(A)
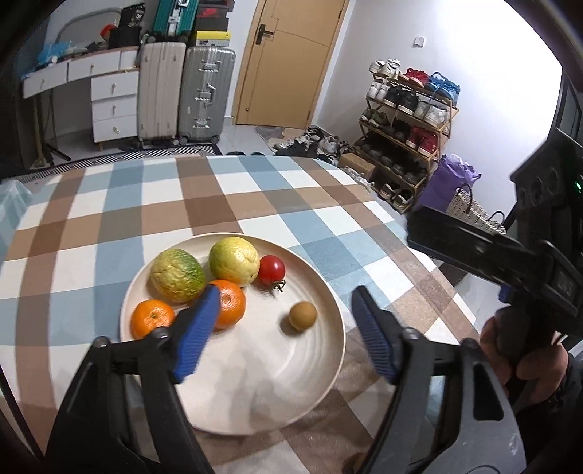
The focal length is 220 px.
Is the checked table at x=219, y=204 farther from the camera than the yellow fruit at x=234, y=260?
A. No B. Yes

B. Yes

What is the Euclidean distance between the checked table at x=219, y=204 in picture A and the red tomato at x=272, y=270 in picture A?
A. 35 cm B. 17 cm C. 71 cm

B. 17 cm

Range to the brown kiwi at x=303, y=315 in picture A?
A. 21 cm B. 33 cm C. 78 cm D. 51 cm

A. 21 cm

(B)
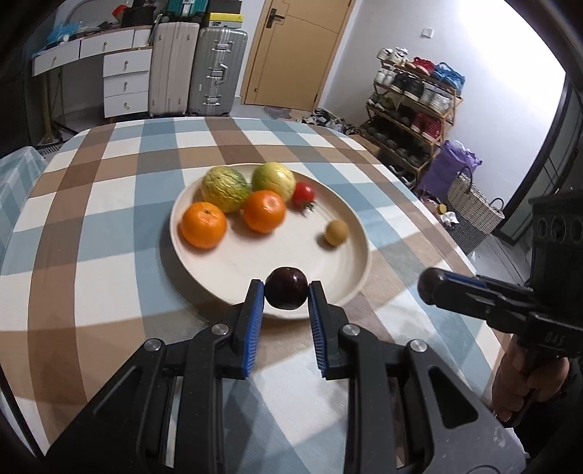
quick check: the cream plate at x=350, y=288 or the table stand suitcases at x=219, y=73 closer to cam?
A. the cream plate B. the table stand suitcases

A. the cream plate

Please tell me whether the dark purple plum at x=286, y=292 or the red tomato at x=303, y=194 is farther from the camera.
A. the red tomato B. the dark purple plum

A. the red tomato

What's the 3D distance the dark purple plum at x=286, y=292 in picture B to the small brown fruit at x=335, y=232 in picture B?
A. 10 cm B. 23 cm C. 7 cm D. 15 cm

D. 15 cm

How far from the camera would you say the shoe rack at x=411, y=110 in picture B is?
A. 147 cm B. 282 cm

A. 147 cm

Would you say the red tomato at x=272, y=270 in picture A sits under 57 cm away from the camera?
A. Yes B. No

A. Yes

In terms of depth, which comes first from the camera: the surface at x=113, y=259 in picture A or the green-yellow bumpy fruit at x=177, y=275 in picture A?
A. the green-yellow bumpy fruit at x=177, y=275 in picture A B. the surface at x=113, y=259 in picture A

A. the green-yellow bumpy fruit at x=177, y=275 in picture A

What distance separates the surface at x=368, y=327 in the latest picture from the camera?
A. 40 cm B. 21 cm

B. 21 cm

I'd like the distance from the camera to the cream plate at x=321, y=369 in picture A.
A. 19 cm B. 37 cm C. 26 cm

A. 19 cm

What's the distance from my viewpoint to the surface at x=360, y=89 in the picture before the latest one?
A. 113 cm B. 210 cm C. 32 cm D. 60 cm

B. 210 cm

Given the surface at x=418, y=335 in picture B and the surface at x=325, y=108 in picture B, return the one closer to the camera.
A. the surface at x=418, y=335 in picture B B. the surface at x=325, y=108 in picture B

A. the surface at x=418, y=335 in picture B

